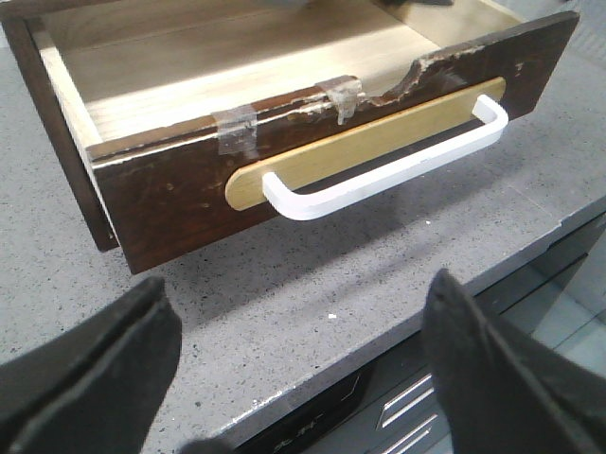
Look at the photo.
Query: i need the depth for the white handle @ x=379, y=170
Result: 24.5 cm
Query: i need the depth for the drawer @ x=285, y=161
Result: 24.0 cm
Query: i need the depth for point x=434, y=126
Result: 28.5 cm
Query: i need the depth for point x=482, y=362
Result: 8.8 cm
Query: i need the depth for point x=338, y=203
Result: 23.6 cm
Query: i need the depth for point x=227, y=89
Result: 35.6 cm
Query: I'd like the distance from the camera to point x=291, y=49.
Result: 40.2 cm
